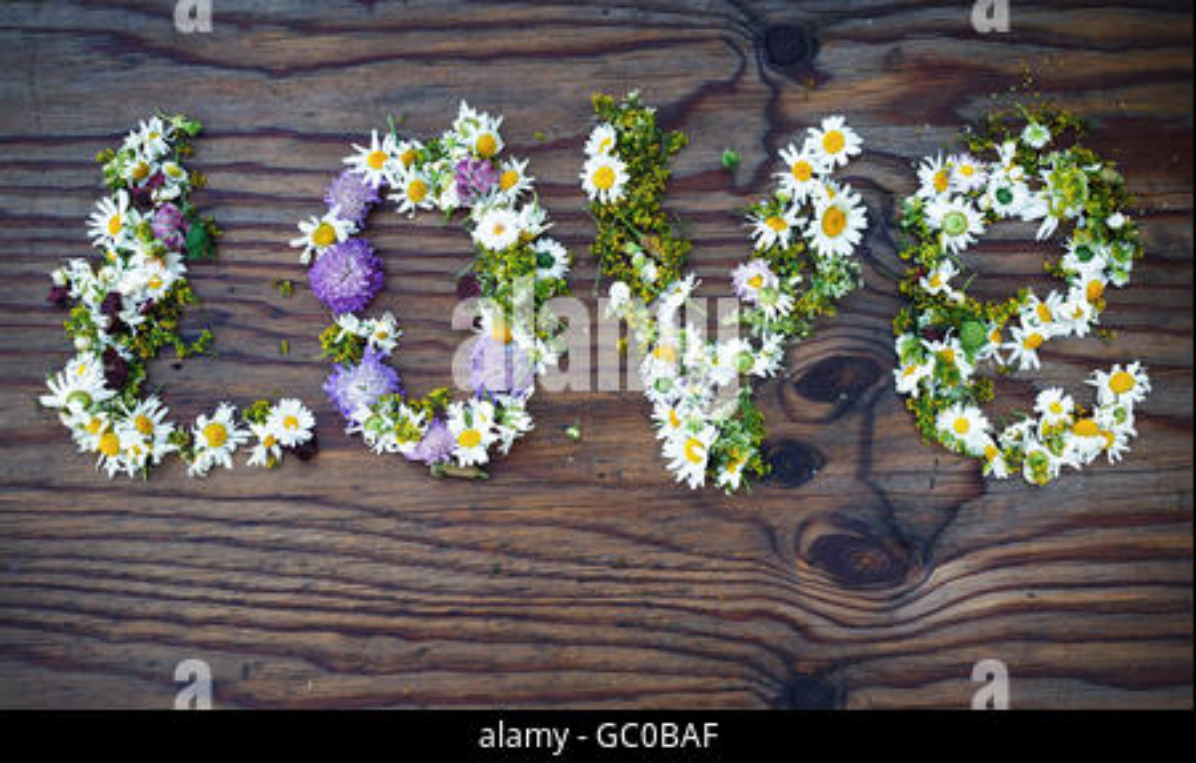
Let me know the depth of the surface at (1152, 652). 40.8 cm.
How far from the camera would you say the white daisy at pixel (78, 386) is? 40.6 cm.
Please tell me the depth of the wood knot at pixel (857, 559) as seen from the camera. 40.6 cm.
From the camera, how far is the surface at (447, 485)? 40.8 cm.
